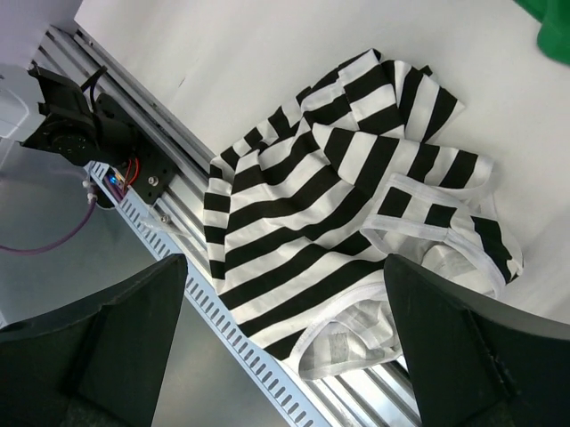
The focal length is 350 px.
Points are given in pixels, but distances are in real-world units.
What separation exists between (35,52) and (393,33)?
643 millimetres

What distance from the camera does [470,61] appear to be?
12.96 inches

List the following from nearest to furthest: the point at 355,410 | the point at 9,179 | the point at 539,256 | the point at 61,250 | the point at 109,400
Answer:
1. the point at 109,400
2. the point at 539,256
3. the point at 355,410
4. the point at 61,250
5. the point at 9,179

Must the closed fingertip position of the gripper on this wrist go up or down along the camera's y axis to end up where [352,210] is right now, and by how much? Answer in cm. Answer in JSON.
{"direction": "up", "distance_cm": 2.6}

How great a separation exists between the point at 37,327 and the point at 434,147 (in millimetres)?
315

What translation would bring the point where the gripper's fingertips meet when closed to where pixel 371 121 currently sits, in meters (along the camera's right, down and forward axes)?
(0.076, -0.105, 0.162)

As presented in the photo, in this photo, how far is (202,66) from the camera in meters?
0.47

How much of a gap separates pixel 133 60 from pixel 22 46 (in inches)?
10.35

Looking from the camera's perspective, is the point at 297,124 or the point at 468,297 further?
the point at 297,124

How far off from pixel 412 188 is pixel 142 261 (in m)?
0.38

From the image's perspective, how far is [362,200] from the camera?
1.122 feet

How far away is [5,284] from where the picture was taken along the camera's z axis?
63.9cm

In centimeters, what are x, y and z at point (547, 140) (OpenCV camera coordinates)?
(22.6, -6.7, 30.1)

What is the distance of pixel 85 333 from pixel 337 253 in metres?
0.28

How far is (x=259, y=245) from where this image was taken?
0.39 meters

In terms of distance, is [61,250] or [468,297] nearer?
[468,297]

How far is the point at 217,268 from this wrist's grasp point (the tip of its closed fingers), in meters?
0.26

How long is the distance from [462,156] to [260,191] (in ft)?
0.64

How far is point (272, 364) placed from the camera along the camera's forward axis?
399 millimetres

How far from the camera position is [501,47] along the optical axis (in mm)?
318

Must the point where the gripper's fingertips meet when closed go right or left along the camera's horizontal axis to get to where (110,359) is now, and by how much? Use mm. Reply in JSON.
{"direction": "left", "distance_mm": 43}

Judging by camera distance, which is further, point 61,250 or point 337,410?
point 61,250

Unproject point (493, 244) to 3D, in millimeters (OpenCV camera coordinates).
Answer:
(158, 21, 267)

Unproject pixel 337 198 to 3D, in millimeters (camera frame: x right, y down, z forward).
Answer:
(47, -18, 335)

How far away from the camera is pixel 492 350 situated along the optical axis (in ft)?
0.24

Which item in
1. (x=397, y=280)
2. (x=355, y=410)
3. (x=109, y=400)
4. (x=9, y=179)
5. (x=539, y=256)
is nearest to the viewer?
(x=109, y=400)

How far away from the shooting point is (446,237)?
28.2 cm
